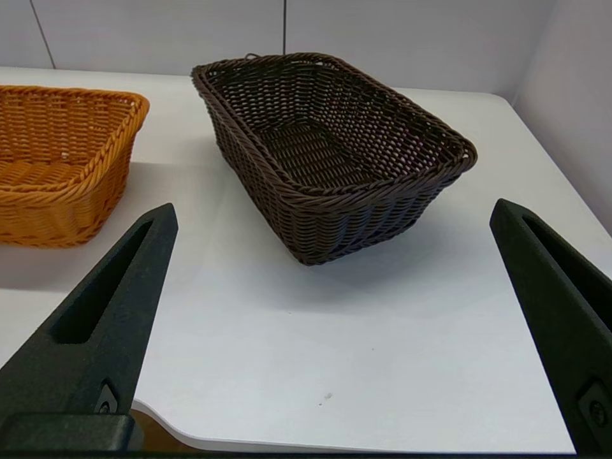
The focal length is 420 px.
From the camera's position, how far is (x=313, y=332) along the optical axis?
1.196ft

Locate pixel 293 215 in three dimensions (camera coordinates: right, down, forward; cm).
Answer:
(-1.1, -1.1, 35.8)

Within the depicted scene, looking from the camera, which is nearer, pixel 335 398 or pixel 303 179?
pixel 335 398

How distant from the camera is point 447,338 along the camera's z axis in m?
0.377

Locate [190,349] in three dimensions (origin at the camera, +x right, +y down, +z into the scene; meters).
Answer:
(-0.097, 0.101, 0.336)

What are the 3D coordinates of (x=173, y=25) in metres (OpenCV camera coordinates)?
(-0.226, -0.352, 0.682)

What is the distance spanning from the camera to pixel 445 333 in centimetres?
38.1

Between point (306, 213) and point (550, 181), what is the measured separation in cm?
43.5

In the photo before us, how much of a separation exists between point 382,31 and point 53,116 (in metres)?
0.536

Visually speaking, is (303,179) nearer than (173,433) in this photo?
No

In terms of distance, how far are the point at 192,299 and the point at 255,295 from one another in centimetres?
6.0

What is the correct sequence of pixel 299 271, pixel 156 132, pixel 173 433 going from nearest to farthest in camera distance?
pixel 173 433 → pixel 299 271 → pixel 156 132

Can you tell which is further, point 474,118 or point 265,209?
point 474,118

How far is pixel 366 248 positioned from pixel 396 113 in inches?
6.73

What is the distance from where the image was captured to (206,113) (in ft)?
2.133

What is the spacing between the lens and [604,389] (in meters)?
0.081

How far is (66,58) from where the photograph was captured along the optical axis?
0.703 metres

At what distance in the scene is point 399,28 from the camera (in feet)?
2.305

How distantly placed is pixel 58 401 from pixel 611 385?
100mm

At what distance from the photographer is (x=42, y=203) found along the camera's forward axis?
1.078 feet

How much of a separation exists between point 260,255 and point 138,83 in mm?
485

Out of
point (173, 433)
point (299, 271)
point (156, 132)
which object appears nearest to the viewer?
point (173, 433)

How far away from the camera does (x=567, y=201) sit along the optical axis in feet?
1.878
